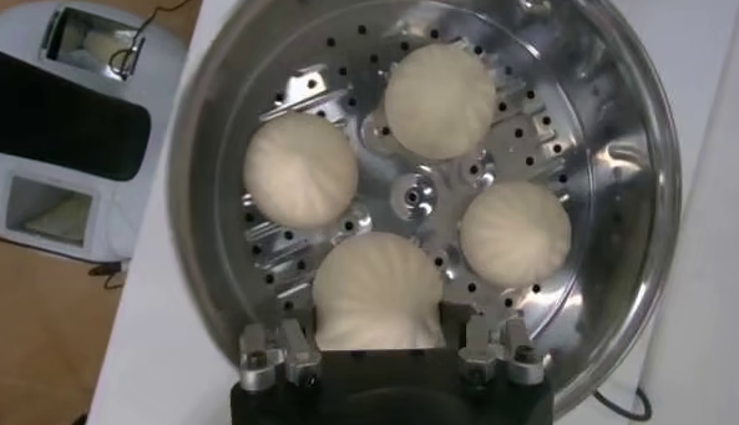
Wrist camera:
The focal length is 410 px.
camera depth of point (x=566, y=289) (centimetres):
29
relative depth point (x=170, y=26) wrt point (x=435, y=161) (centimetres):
86
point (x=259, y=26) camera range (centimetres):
25
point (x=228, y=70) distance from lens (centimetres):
24
